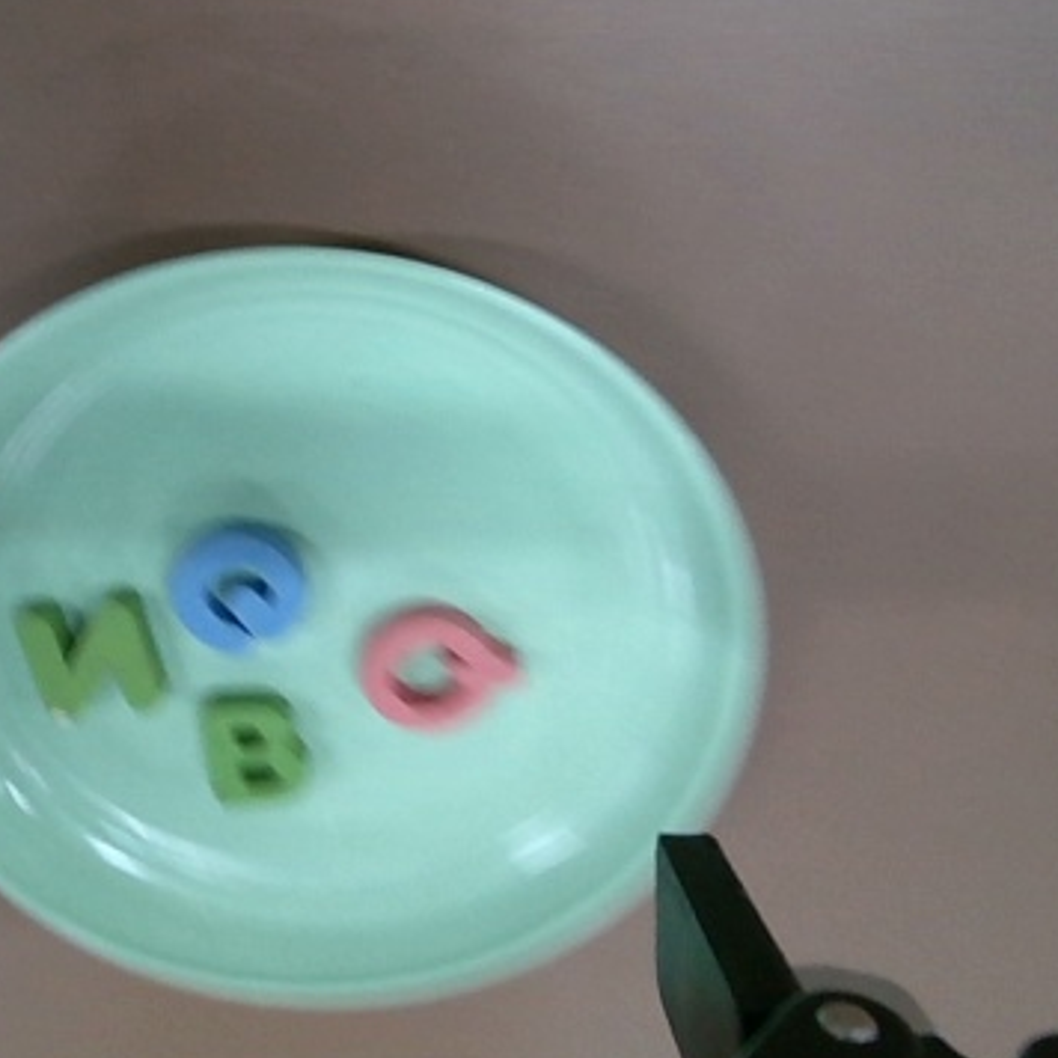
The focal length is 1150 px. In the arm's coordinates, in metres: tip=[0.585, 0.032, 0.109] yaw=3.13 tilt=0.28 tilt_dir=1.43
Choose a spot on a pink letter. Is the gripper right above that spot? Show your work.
Pink letter: at (435, 667)
Going straight down, the gripper lands at: (357, 514)
Gap right in the picture: about 0.018 m
Gap up in the picture: about -0.042 m
Picture right, in the arm's axes = (cos(yaw), sin(yaw)) = (cos(3.13), sin(3.13)) = (-1.000, 0.012)
Picture up, in the arm's axes = (-sin(yaw), cos(yaw)) = (-0.012, -1.000)
Move = gap right * picture right + gap up * picture up = 0.018 * (-1.000, 0.012) + (-0.042) * (-0.012, -1.000) = (-0.017, 0.042) m
Target = tip + move = (0.585, 0.032) + (-0.017, 0.042) = (0.568, 0.074) m
Distance to move = sqrt((-0.017)^2 + 0.042^2) = 0.045 m
Lined up (within 0.02 m)? 0.045 >= 0.02, so no
